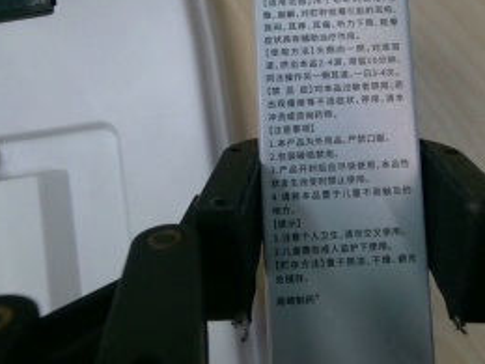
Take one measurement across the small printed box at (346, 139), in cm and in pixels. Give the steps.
True size ≈ 3.3 cm
Opposite edges: (261, 145), (417, 135)
Apparent size = sqrt((417 - 261)^2 + (145 - 135)^2) = 156 px
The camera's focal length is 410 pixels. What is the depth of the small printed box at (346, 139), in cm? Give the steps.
Depth = focal length * true size / apparent size = 410 * 3.3 / 156 = 8.7 cm
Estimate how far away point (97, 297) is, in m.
0.064
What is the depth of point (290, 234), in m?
0.082
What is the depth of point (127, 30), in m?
0.152
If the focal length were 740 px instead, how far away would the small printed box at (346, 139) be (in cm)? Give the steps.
Depth = focal length * true size / apparent size = 740 * 3.3 / 156 = 15.7 cm
